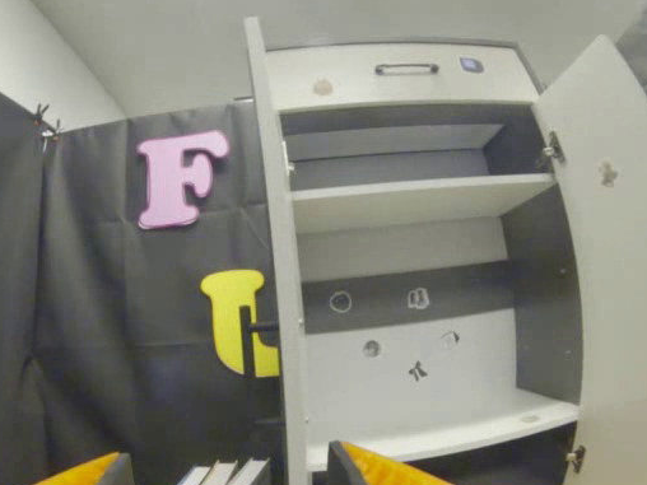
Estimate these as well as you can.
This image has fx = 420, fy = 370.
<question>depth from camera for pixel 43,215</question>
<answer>The depth is 93.8 cm.</answer>
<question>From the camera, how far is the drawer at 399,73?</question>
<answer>I'd say 71.7 cm.</answer>
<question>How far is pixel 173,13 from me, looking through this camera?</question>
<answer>Looks like 181.6 cm.</answer>
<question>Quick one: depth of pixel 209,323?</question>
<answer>I'd estimate 95.6 cm.</answer>
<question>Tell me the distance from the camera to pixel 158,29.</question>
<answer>It's roughly 191.1 cm from the lens.</answer>
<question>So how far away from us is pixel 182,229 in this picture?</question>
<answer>About 100.3 cm from the camera.</answer>
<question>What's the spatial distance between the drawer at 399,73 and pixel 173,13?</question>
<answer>Roughly 179.5 cm.</answer>
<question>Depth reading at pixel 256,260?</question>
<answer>102.0 cm, roughly.</answer>
